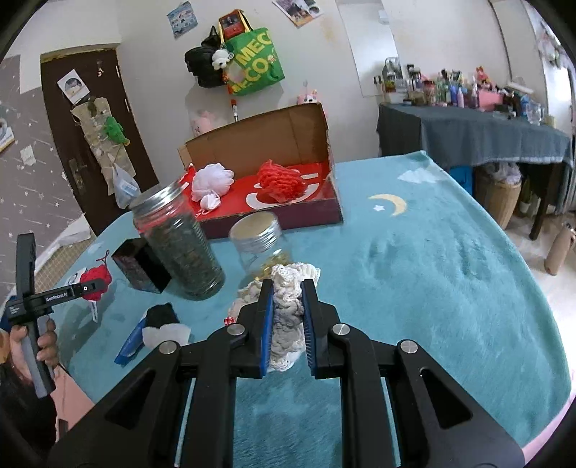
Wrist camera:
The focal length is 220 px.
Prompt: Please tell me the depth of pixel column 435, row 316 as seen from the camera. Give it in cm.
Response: 14 cm

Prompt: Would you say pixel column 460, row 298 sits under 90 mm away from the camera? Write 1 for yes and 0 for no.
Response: 0

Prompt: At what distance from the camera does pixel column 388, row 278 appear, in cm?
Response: 19 cm

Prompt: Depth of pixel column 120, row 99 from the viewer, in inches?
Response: 48 in

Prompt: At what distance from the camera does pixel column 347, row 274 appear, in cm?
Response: 21 cm

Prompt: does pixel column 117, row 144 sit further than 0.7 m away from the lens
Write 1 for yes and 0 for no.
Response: 1

